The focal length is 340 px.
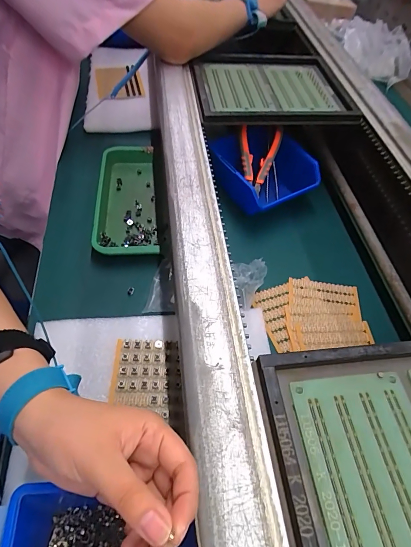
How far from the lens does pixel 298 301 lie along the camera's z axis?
41.6 centimetres

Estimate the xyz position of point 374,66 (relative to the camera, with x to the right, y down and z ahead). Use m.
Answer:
(0.355, -0.435, 0.710)

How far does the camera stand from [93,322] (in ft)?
1.217

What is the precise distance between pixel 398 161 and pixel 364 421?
33.1 centimetres

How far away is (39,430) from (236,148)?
0.430 meters

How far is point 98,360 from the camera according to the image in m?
0.348

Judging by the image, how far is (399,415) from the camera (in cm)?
24.1

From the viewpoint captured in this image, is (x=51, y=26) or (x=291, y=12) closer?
(x=51, y=26)

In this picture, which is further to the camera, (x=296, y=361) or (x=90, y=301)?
(x=90, y=301)

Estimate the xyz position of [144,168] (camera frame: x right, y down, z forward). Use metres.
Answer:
(-0.097, -0.167, 0.538)

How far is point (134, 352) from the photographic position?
35.1 cm

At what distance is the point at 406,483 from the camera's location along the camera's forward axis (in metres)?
0.216

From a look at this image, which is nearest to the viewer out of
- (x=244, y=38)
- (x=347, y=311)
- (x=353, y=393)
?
(x=353, y=393)

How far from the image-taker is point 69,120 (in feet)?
1.726

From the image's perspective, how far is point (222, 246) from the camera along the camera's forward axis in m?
0.315

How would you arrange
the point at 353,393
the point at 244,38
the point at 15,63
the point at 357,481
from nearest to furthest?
the point at 357,481, the point at 353,393, the point at 15,63, the point at 244,38

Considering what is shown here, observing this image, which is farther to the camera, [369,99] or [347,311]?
[369,99]

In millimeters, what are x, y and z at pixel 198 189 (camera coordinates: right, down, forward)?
(-7, -87, 351)

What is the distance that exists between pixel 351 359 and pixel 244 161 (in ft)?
1.094

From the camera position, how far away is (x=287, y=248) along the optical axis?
522 millimetres

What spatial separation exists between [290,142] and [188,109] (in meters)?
0.159

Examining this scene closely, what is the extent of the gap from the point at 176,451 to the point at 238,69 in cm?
56.0

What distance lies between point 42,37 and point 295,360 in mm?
502
